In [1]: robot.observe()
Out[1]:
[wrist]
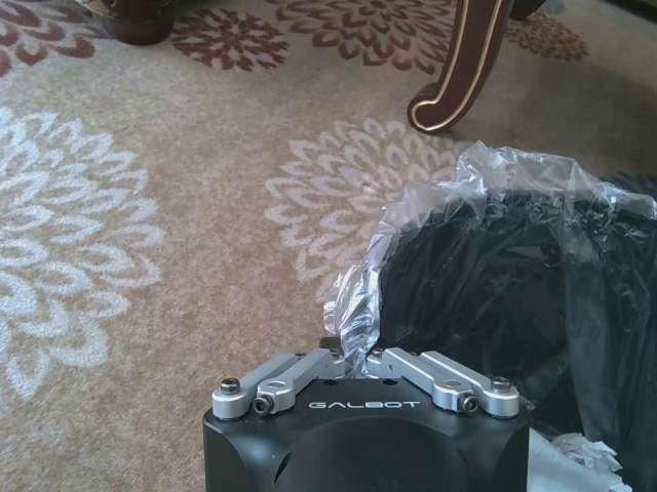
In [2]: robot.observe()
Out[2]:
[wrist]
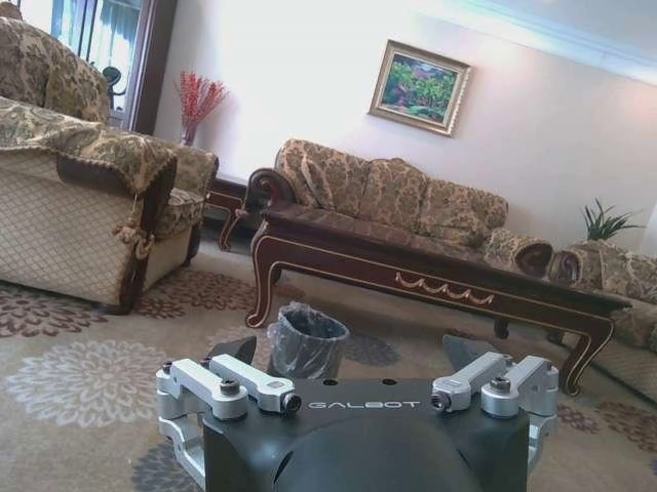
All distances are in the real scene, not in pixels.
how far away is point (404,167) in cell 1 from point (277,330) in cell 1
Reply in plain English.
I'd say 0.350 m.

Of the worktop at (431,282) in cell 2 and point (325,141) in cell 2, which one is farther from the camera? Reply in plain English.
Farther: point (325,141) in cell 2

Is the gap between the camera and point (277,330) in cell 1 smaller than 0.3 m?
no

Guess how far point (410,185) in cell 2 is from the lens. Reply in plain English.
Roughly 3.492 m from the viewpoint.

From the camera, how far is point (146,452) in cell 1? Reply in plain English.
The depth is 0.351 m.

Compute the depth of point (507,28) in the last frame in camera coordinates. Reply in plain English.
It's 3.570 m away.

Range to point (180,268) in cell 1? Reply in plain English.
Close to 0.462 m.

